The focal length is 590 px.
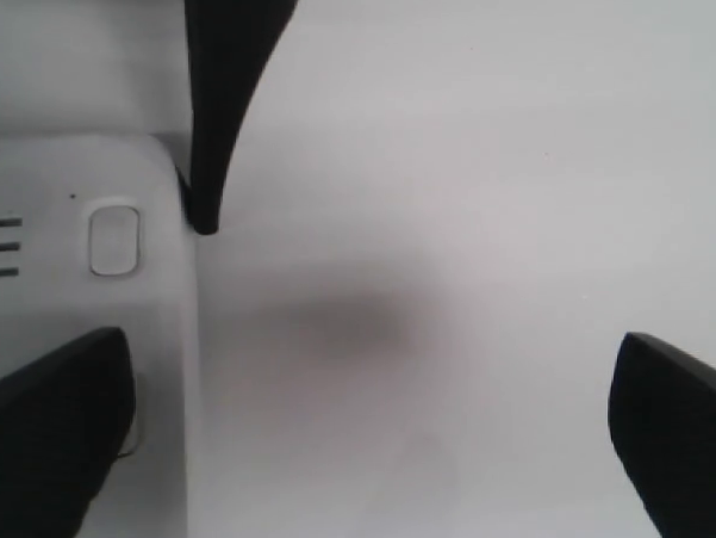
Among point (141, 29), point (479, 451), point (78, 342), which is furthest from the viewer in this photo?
point (141, 29)

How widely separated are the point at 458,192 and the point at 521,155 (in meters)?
0.028

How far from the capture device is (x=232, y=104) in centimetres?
13.8

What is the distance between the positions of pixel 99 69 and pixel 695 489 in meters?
0.194

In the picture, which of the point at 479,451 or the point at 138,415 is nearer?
the point at 138,415

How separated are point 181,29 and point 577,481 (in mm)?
190

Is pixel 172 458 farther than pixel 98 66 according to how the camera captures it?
No

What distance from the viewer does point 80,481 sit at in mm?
105

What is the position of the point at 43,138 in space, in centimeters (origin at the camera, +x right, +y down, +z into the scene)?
(-8.3, -3.4, 15.6)

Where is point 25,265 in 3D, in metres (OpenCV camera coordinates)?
(-0.080, -0.001, 0.145)

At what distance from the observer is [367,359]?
177 mm

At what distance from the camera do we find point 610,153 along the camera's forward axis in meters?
0.207

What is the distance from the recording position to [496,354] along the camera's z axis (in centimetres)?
18.2

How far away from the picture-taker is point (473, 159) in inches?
7.87

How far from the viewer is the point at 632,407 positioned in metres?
0.114

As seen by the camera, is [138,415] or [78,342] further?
[138,415]

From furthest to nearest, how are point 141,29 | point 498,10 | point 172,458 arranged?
point 498,10 > point 141,29 > point 172,458

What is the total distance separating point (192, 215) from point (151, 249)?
16mm

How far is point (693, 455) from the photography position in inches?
3.76

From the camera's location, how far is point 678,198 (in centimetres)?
20.5

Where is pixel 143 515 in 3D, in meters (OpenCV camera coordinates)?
(-0.047, 0.054, 0.133)

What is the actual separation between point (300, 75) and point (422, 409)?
0.117m
